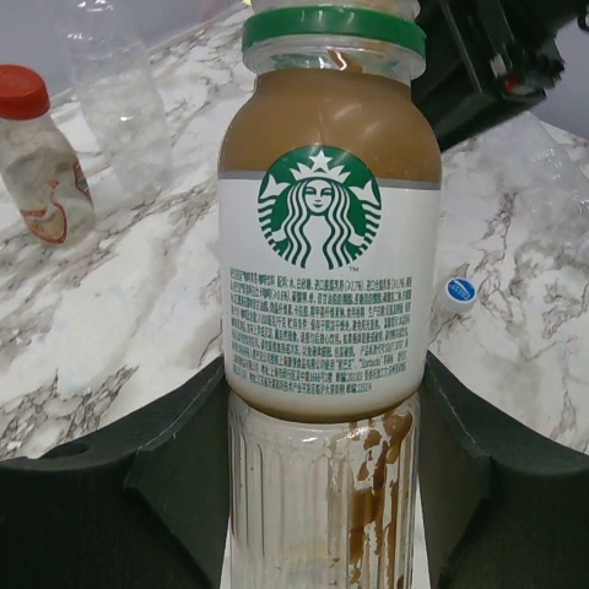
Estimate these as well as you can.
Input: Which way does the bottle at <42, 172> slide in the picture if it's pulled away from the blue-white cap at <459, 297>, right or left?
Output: left
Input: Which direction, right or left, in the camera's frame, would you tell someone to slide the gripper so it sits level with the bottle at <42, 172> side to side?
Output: left
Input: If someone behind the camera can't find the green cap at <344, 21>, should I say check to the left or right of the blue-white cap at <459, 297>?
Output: left
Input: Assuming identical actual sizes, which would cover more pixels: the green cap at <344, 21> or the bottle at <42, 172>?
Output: the green cap
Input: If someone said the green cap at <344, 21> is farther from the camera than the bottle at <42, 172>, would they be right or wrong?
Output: wrong
